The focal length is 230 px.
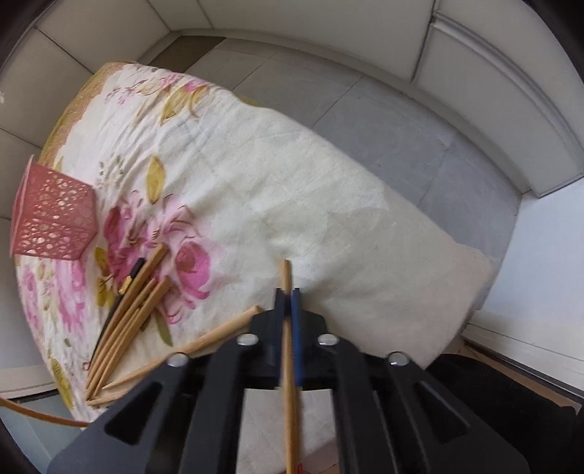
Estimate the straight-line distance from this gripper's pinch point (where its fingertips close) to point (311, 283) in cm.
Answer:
1.8

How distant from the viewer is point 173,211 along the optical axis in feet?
0.51

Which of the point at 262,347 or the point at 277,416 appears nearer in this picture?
the point at 262,347

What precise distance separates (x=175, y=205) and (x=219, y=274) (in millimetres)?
65

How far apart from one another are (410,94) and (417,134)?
12.3cm

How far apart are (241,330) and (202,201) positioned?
91 millimetres

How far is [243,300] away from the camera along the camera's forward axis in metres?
0.13

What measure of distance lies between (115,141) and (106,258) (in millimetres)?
143

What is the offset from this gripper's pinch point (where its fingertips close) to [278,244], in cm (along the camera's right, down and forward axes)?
(-0.7, -3.5, 0.4)

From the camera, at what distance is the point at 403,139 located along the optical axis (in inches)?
17.47

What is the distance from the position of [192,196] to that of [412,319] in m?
0.17

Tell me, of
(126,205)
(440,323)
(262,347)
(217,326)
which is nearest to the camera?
(262,347)

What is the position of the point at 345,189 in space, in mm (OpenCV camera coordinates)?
(34, -31, 130)

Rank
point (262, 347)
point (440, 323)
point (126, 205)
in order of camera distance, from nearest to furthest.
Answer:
point (262, 347) → point (440, 323) → point (126, 205)

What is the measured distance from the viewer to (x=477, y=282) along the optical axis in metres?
0.11

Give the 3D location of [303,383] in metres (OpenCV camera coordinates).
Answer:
(0.005, 0.048, 0.065)

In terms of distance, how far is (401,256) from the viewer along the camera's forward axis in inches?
4.66

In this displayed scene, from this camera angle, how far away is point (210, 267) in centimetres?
14.2

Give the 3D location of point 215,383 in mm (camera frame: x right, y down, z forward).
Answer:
(-21, 41, 53)

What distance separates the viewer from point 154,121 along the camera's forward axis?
0.18m

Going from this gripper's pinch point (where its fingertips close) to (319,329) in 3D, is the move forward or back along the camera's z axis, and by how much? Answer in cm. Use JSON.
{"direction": "back", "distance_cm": 4.1}

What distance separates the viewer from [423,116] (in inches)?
17.29

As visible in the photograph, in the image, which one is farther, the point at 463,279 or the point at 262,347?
the point at 463,279

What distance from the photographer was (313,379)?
2.53 inches

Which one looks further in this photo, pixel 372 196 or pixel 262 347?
pixel 372 196

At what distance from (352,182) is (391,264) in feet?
0.18

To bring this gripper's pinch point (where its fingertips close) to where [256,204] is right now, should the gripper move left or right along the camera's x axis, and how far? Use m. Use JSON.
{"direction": "left", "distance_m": 0.021}
